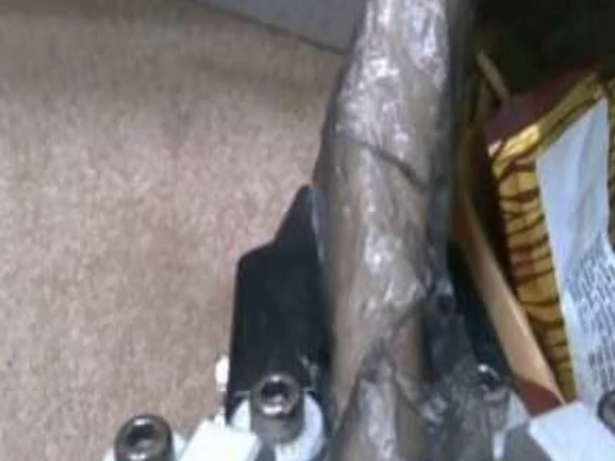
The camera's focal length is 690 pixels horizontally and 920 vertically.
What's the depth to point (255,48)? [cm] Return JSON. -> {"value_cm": 49.3}
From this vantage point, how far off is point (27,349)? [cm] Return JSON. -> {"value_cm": 40.1}
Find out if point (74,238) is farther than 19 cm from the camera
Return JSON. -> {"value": true}
